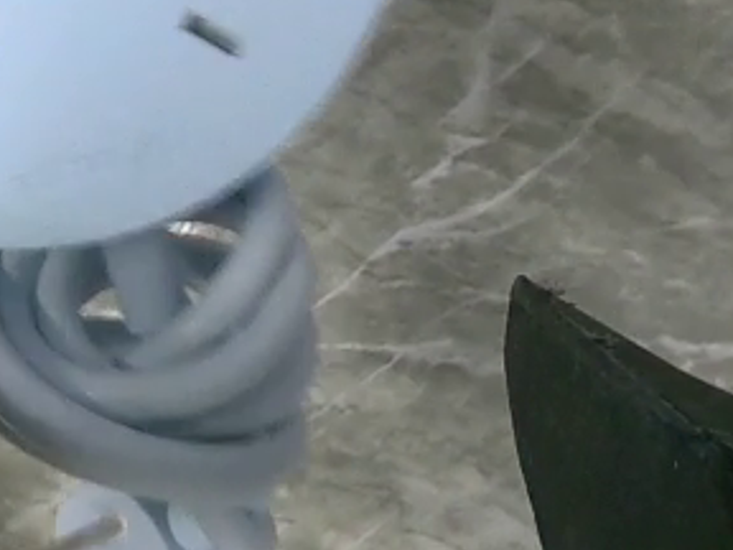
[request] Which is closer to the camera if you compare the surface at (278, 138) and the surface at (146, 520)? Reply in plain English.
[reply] the surface at (278, 138)
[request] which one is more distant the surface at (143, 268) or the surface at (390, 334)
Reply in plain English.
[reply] The surface at (390, 334) is further away.
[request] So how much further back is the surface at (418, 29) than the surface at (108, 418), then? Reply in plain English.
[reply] by 12.2 cm
